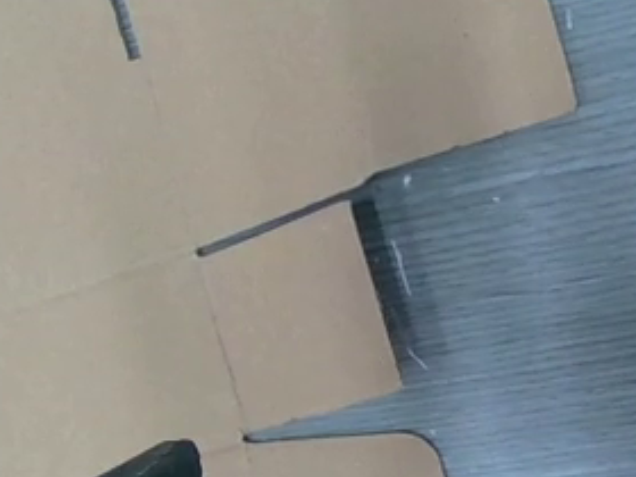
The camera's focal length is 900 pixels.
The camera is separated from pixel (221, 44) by 28.1 cm.
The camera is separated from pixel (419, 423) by 25.6 cm.
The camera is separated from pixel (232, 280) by 27.8 cm.
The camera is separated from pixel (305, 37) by 27.2 cm.
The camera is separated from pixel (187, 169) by 28.4 cm.
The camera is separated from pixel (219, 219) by 28.0 cm.
